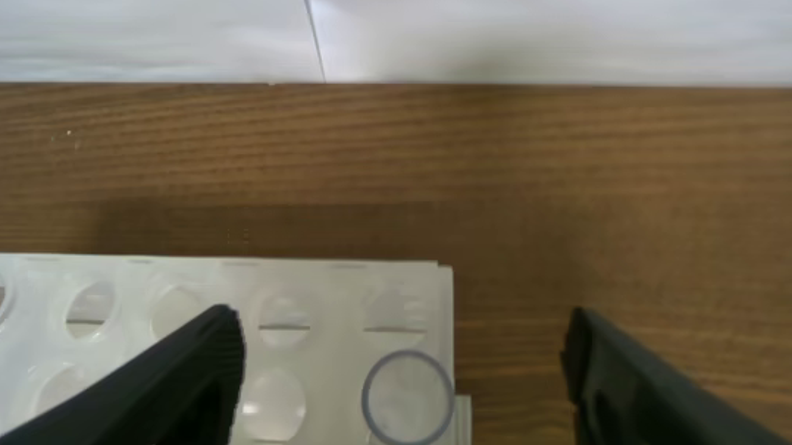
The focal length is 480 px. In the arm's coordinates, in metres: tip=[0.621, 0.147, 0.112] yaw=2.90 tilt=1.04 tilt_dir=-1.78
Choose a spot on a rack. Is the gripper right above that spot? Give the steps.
Rack: pixel (331, 359)
Going straight down, the gripper lands at: (409, 367)
Gap right in the picture ≈ -0.021 m
Gap up in the picture ≈ 0.002 m
Picture right, in the arm's axes = (cos(yaw), sin(yaw)) = (cos(2.90), sin(2.90)) = (-0.971, 0.239)
Picture up, in the arm's axes = (-sin(yaw), cos(yaw)) = (-0.239, -0.971)
Move = gap right × picture right + gap up × picture up = -0.021 × (-0.971, 0.239) + 0.002 × (-0.239, -0.971) = (0.020, -0.007) m
Target = tip + move = (0.621, 0.147) + (0.020, -0.007) = (0.641, 0.140) m
Length of the move = √(0.020² + (-0.007)²) = 0.021 m
Lined up (within 0.02 m)? 0.021 ≥ 0.02, so no
